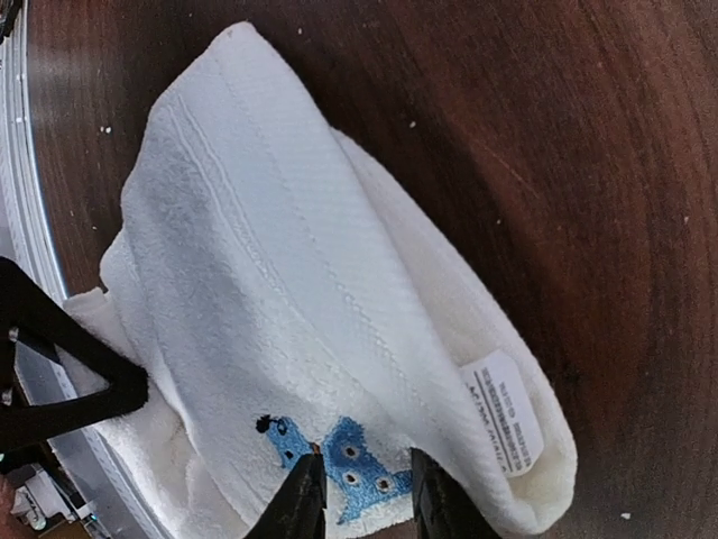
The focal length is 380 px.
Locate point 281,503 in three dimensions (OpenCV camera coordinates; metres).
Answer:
(-0.017, 0.049, 0.067)

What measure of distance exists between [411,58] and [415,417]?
0.076 meters

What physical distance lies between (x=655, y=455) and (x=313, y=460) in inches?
3.46

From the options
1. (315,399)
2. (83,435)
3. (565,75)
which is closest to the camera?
(565,75)

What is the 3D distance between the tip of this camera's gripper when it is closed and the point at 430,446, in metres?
0.027

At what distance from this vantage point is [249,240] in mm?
87

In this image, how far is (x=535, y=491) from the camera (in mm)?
70

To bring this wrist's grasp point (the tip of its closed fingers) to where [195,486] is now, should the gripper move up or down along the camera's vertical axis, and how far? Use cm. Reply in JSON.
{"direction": "down", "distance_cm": 3.0}

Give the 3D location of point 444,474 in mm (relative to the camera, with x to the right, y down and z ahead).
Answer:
(18, 47, 76)

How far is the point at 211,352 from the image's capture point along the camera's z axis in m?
0.107

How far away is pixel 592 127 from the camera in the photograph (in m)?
0.061

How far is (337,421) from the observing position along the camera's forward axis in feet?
0.307

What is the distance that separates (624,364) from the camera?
6.8 cm

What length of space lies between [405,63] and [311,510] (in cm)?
10.3

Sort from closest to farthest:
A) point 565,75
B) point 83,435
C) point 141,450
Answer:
point 565,75
point 141,450
point 83,435

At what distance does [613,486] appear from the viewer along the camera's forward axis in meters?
0.074

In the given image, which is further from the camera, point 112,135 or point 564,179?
point 112,135

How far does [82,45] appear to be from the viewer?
133 mm

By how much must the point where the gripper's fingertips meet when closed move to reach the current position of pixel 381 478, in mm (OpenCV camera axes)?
(3, 3, 1)

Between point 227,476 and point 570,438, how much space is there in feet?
0.355

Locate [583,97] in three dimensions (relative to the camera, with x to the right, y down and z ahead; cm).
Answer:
(4.2, -3.3, 6.0)

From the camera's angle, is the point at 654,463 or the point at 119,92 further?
the point at 119,92

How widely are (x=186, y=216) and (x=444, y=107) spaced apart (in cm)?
7.2

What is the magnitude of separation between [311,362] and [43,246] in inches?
9.96

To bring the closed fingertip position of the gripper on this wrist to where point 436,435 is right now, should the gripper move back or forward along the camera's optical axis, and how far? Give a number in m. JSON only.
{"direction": "back", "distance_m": 0.020}

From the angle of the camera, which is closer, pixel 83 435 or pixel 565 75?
pixel 565 75

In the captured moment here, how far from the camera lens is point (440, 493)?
0.232 feet
